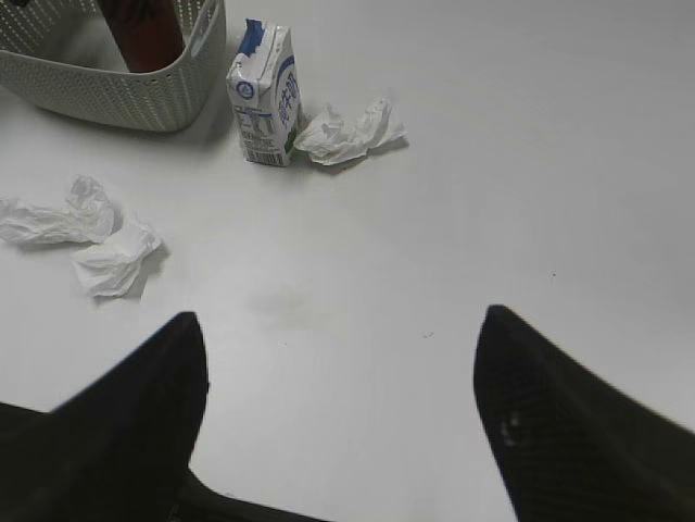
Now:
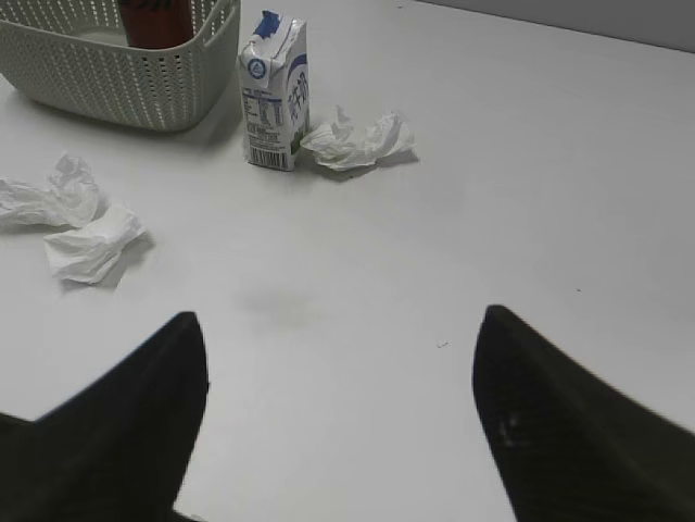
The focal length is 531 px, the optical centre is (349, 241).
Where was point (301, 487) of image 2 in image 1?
[311, 468]
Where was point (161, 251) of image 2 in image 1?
[176, 260]
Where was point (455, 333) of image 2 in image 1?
[440, 324]
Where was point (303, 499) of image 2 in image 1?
[313, 478]
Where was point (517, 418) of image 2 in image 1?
on the gripper
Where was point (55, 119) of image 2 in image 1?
[61, 123]
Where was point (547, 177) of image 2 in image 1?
[534, 156]
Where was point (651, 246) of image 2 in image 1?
[627, 225]
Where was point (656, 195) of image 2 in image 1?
[639, 169]
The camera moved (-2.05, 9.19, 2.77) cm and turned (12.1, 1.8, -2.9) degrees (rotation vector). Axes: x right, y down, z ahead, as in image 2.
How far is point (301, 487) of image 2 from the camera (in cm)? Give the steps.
Same point in image 1: (311, 468)
Lens distortion: small
Without the rotation = (311, 468) rotated by (-12.1, -1.8, 2.9) degrees = (272, 614)
Parallax in y = 614 − 487 = 127 px
Pixels from centre = 614 − 241 = 373 px
Depth = (focal length × move down − pixels from centre × move ahead) ÷ parallax = (531 × 9.19 − 373 × 2.77) ÷ 127 = (4879.89 − 1033.21) ÷ 127 = 3846.68 ÷ 127 = 30.3 cm
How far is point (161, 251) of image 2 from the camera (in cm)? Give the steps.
Same point in image 1: (176, 260)
Lens distortion: small
Without the rotation = (176, 260) rotated by (-12.1, -1.8, 2.9) degrees = (148, 366)
Parallax in y = 366 − 251 = 115 px
Pixels from centre = 366 − 241 = 125 px
Depth = (focal length × move down − pixels from centre × move ahead) ÷ parallax = (531 × 9.19 − 125 × 2.77) ÷ 115 = (4879.89 − 346.25) ÷ 115 = 4533.64 ÷ 115 = 39.4 cm
